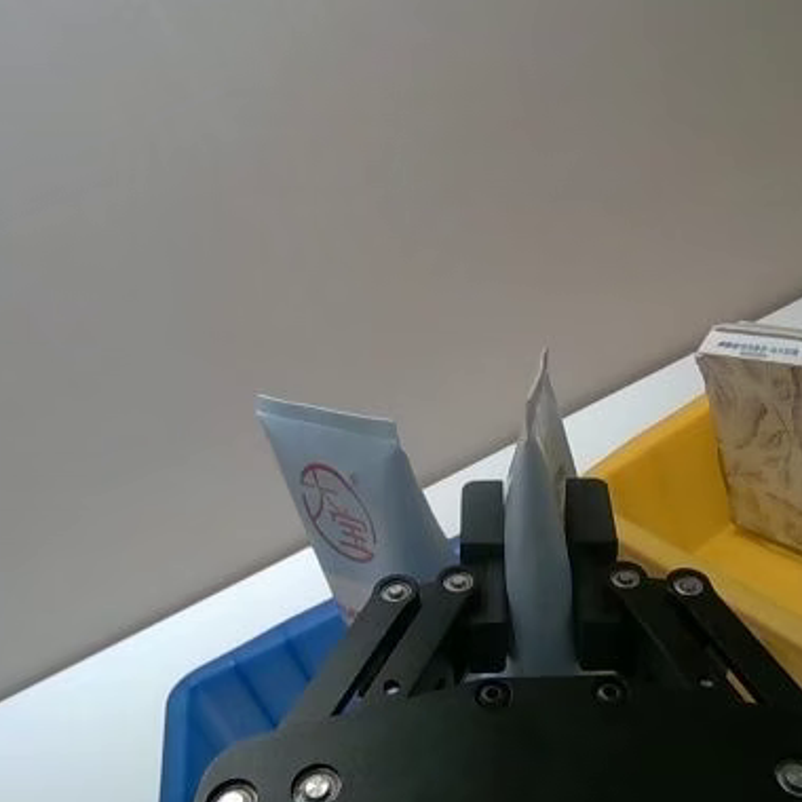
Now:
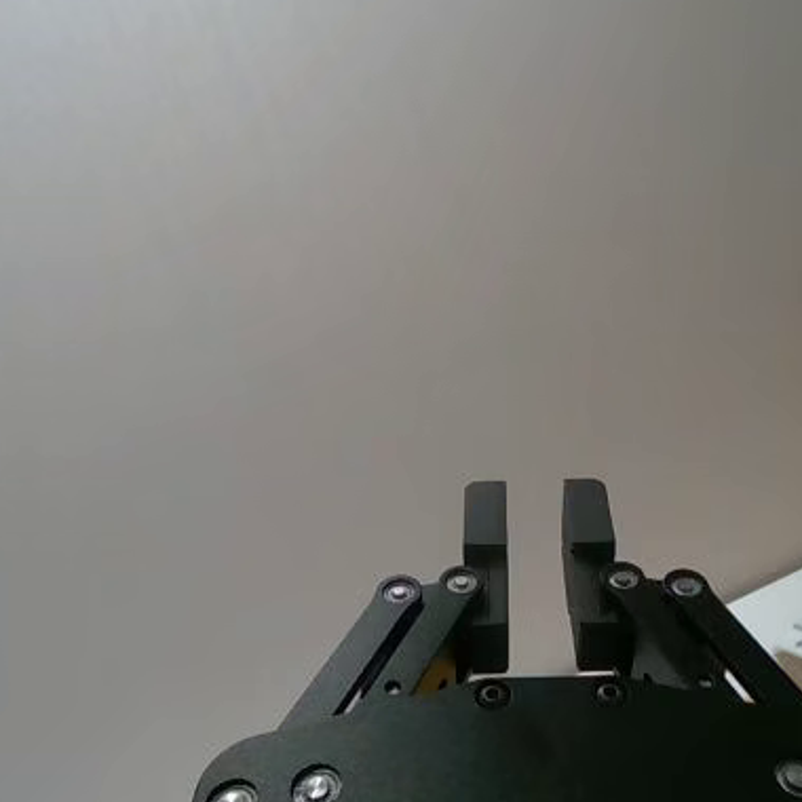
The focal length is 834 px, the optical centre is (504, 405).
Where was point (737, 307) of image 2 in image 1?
[663, 52]
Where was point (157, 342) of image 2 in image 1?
[27, 87]
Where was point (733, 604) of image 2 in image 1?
[667, 367]
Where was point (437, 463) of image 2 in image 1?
[353, 222]
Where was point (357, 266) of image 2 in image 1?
[245, 0]
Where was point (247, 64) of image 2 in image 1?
out of view
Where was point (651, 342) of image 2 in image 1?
[572, 91]
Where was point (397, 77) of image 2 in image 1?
out of view
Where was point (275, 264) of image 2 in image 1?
out of view
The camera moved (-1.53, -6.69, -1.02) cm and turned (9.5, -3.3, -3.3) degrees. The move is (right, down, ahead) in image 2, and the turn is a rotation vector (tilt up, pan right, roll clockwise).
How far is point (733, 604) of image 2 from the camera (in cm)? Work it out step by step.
Same point in image 1: (667, 367)
Lens distortion: small
Without the rotation = (667, 367) rotated by (-9.5, 3.3, 3.3) degrees = (717, 517)
Parallax in y = 517 − 604 = -87 px
Pixels from centre = 517 − 405 = 112 px
Depth = (focal length × move down − pixels from centre × move ahead) ÷ parallax = (834 × (-6.69) − 112 × (-1.02)) ÷ (-87) = (-5579.46 − (-114.24)) ÷ (-87) = -5465.22 ÷ (-87) = 62.8 cm
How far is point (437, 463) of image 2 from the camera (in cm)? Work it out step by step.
Same point in image 1: (353, 222)
Lens distortion: small
Without the rotation = (353, 222) rotated by (-9.5, 3.3, 3.3) degrees = (412, 357)
Parallax in y = 357 − 463 = -106 px
Pixels from centre = 357 − 405 = -48 px
Depth = (focal length × move down − pixels from centre × move ahead) ÷ parallax = (834 × (-6.69) − (-48) × (-1.02)) ÷ (-106) = (-5579.46 − 48.96) ÷ (-106) = -5628.42 ÷ (-106) = 53.1 cm
